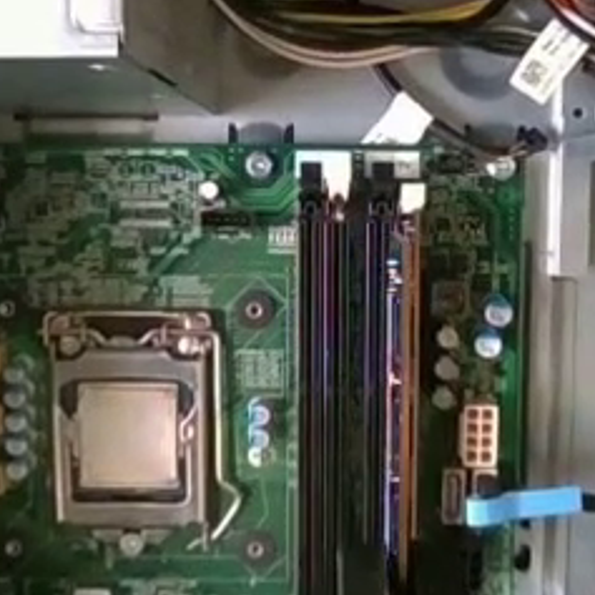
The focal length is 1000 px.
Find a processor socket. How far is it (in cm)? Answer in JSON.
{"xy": [136, 382], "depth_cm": 29.7}
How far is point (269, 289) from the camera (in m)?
0.300
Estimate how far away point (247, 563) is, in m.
0.308
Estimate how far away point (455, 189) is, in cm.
29.8
